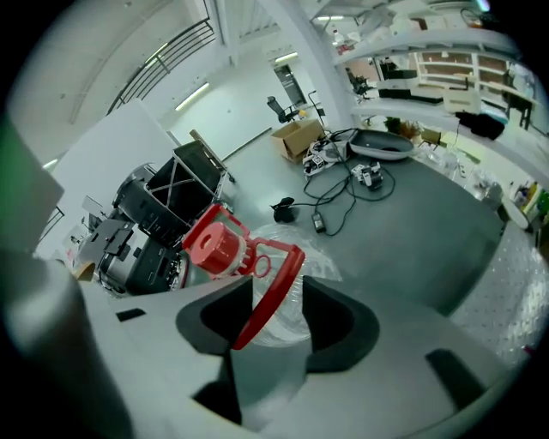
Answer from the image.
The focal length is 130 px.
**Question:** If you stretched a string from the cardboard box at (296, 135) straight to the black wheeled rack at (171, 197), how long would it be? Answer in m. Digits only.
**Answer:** 1.33

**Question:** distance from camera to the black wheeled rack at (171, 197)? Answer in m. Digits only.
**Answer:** 1.06

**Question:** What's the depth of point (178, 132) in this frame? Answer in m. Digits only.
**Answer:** 3.31

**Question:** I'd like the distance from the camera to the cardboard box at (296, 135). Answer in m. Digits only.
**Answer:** 1.08

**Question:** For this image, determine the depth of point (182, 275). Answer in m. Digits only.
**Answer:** 0.99

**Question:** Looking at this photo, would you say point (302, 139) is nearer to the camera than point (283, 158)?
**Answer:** Yep.

